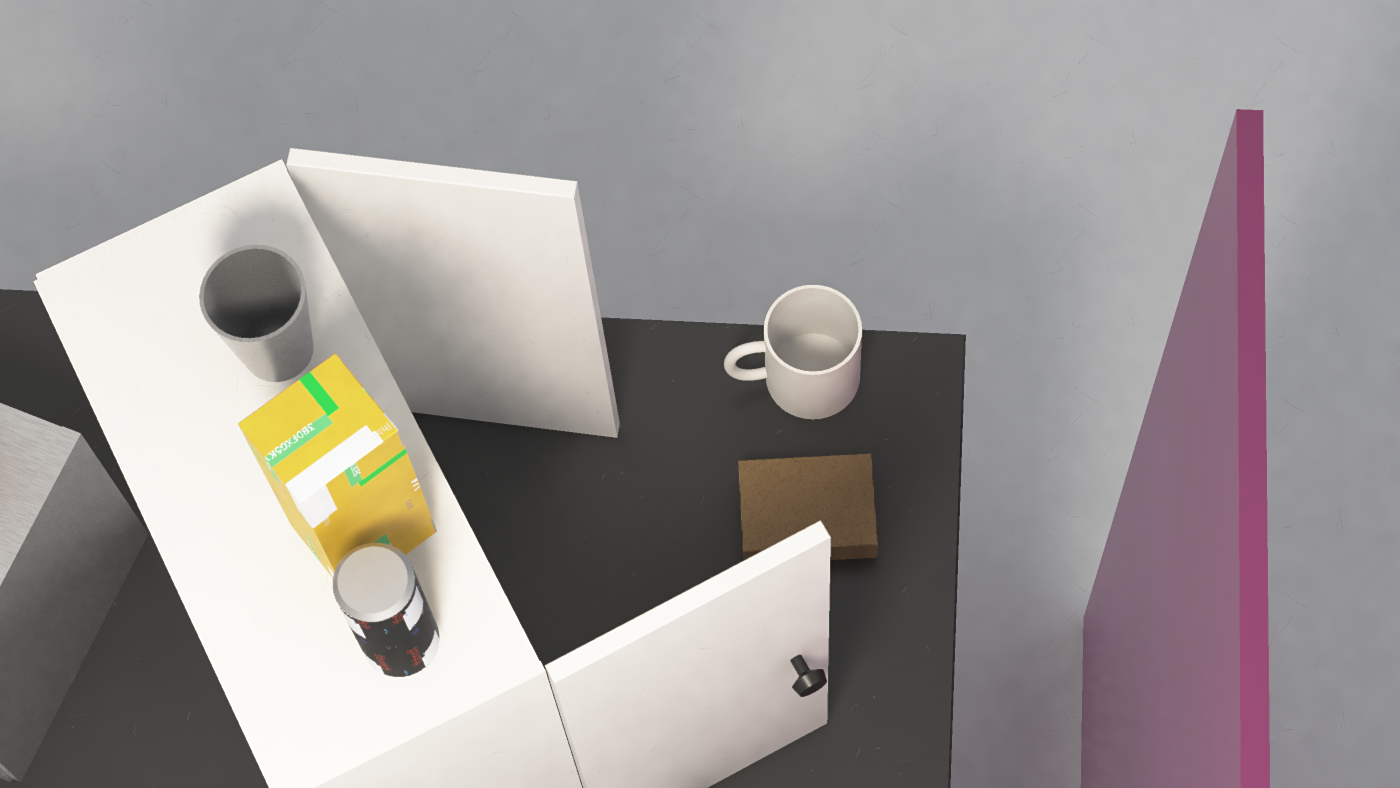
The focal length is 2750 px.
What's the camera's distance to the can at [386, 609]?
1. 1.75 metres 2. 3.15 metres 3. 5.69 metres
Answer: 1
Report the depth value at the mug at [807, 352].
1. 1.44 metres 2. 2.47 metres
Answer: 2
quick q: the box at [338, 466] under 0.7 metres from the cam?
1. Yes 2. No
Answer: 2
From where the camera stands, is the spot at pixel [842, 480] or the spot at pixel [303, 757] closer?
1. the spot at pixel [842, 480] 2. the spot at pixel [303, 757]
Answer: 2
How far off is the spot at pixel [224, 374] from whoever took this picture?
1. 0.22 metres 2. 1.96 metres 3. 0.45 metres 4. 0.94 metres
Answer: 2
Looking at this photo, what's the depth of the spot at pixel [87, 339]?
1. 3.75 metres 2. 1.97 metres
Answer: 2
